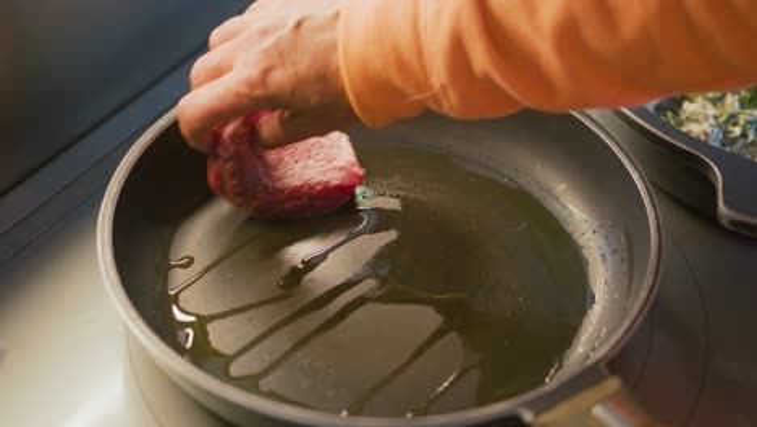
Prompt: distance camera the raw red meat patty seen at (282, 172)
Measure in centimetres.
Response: around 65 cm

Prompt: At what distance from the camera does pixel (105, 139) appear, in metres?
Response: around 0.70 m

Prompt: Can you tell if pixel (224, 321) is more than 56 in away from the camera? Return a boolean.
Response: false

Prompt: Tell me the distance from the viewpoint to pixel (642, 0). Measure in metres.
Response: around 0.48 m

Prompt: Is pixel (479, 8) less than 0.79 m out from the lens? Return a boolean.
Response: true

